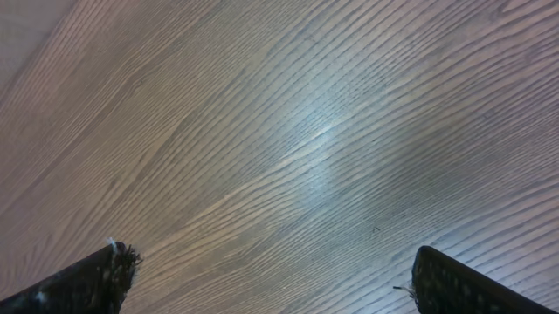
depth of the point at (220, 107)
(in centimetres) ~36.9 centimetres
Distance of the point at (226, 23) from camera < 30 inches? yes
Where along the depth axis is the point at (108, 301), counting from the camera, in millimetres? ~80 millimetres
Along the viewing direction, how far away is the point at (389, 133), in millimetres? ~311 millimetres
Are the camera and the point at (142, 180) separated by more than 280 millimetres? yes
